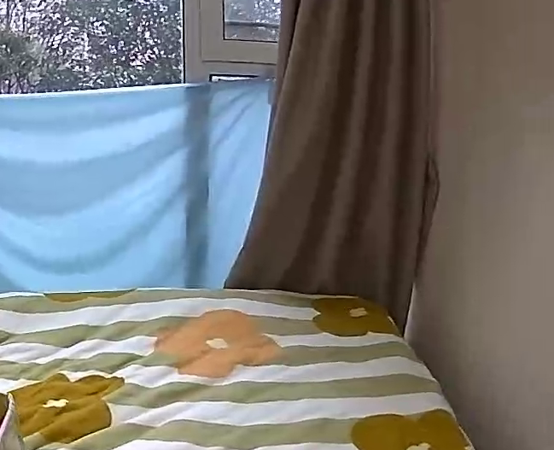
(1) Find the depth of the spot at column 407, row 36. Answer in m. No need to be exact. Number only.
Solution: 1.43
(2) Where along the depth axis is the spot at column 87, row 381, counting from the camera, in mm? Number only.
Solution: 1011
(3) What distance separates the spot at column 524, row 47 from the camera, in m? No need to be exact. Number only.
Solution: 1.04
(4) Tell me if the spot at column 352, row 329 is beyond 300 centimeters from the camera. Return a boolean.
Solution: False
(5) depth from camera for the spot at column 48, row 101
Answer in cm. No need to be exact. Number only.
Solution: 150
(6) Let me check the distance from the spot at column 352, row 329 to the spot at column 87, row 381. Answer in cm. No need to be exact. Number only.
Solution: 68
